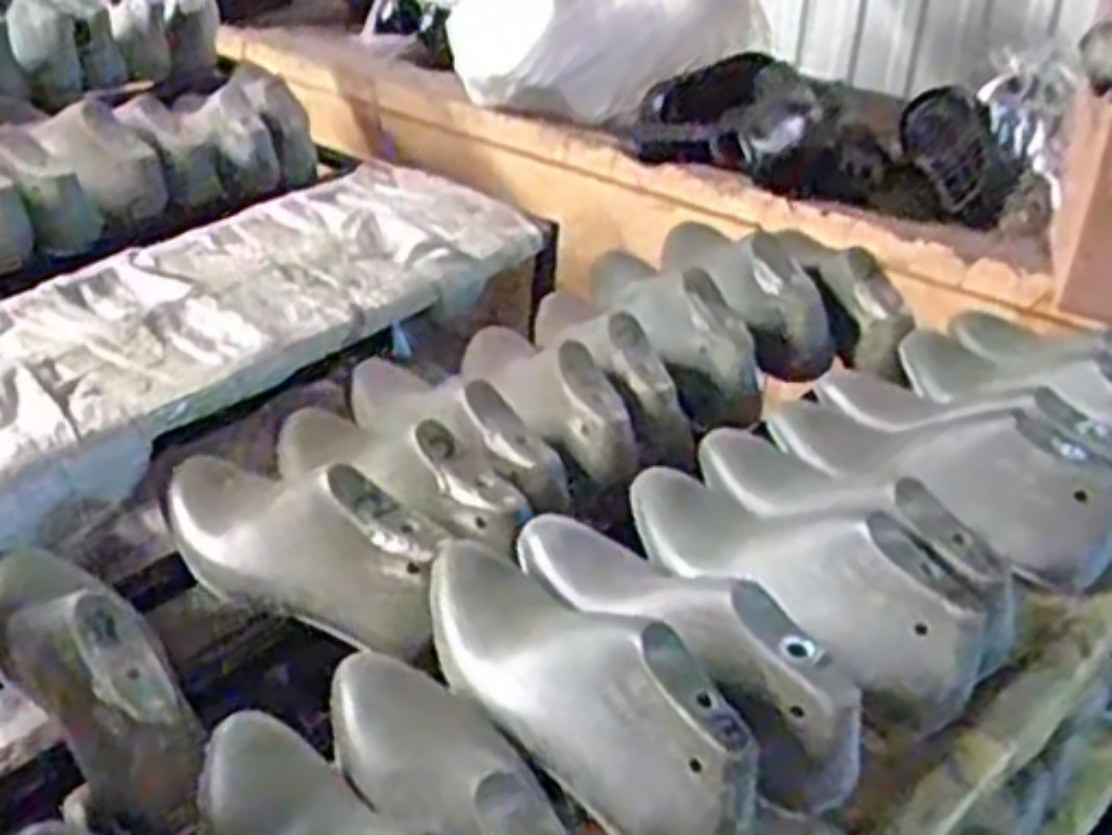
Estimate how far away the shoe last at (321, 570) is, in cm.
83.8
